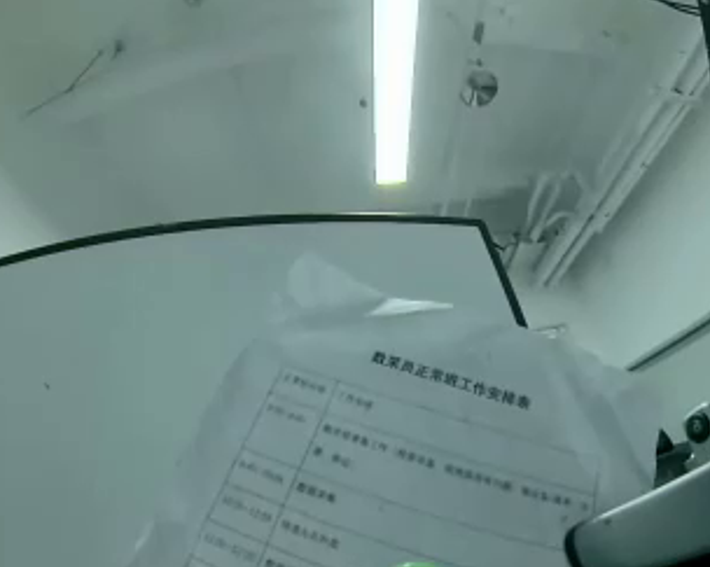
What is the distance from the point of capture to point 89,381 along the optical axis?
42.3 centimetres

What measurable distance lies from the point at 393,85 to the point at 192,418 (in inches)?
65.56

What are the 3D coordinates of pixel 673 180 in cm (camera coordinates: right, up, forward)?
(221.5, 93.5, 204.8)

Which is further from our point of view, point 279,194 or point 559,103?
point 279,194

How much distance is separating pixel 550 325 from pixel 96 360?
3.338m

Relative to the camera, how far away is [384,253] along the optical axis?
0.612 metres

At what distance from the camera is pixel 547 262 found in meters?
2.984

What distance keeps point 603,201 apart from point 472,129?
1087 millimetres

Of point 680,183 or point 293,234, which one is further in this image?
point 680,183

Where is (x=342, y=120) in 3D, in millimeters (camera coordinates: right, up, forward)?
(-107, 1145, 2550)

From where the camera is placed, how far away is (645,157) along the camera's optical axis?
1.915 metres

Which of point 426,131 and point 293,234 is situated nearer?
point 293,234

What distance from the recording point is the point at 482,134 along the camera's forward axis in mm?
2557

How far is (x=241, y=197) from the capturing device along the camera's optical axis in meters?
2.935

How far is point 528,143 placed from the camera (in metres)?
2.615

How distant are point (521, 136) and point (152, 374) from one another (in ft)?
9.486

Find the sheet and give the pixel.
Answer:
(393,463)

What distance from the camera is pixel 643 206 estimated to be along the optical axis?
92.15 inches
